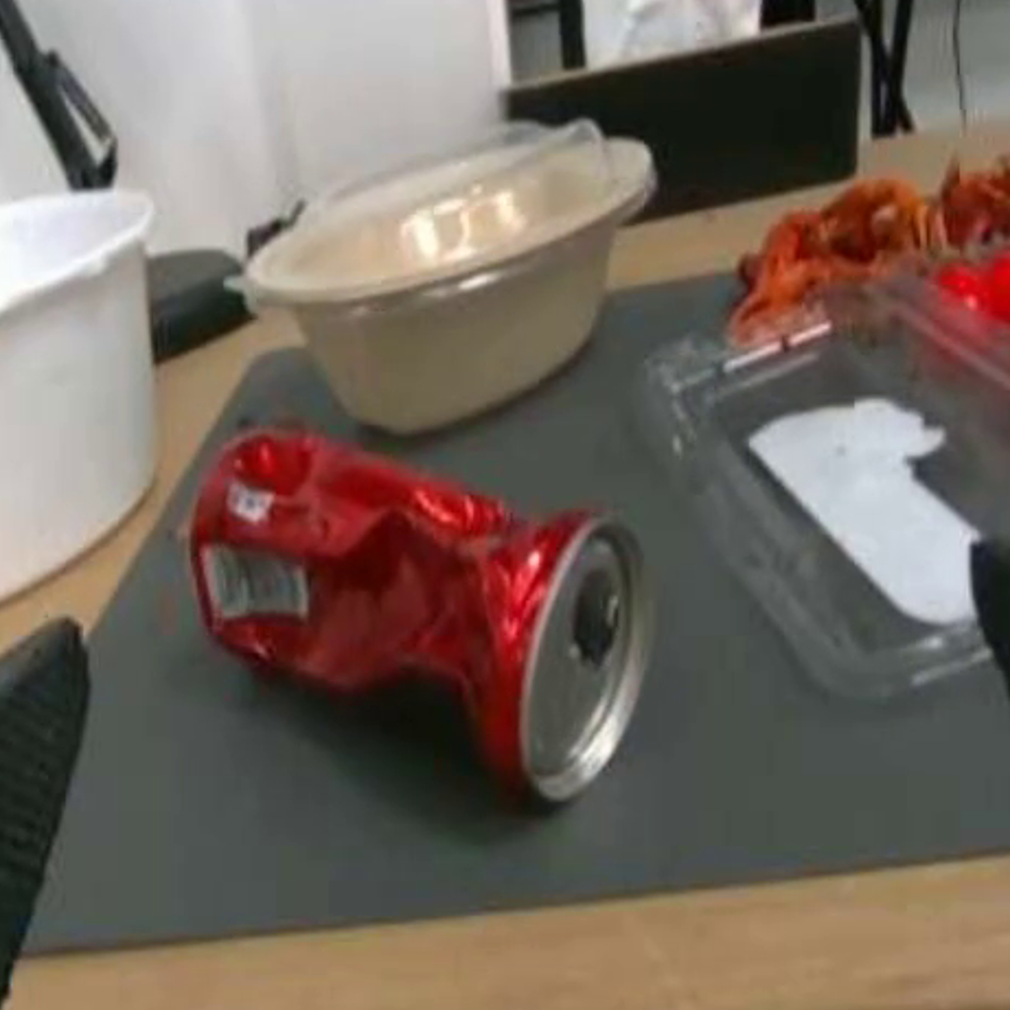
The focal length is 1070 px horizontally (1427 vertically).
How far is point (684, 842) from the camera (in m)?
0.234
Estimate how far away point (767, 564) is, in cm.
31.3
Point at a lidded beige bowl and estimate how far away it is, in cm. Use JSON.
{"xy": [456, 281], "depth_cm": 40.8}
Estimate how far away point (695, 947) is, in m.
0.210
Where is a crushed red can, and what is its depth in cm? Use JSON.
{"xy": [412, 610], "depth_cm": 26.0}
